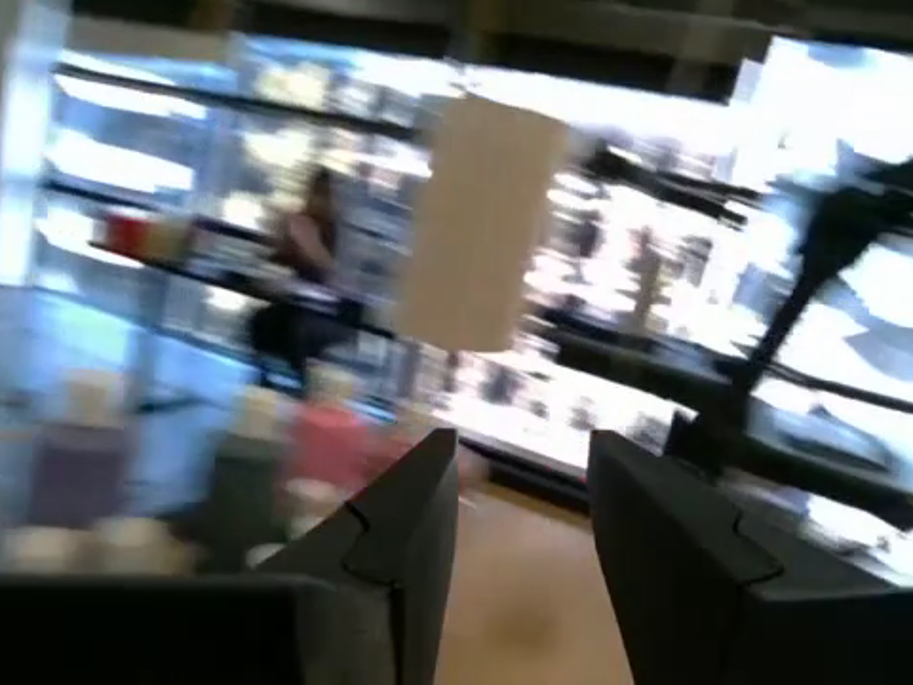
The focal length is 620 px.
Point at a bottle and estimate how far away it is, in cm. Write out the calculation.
Position in the image: (80, 463)
Edges: (71, 528), (94, 370)
Apparent size = √((94 - 71)² + (528 - 370)²) = 160 px
Actual size ≈ 7.5 cm
Depth = focal length · actual size / apparent size = 620 · 7.5 / 160 = 29.1 cm
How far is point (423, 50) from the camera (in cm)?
356.8
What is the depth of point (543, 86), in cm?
335.6
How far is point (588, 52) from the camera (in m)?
3.254
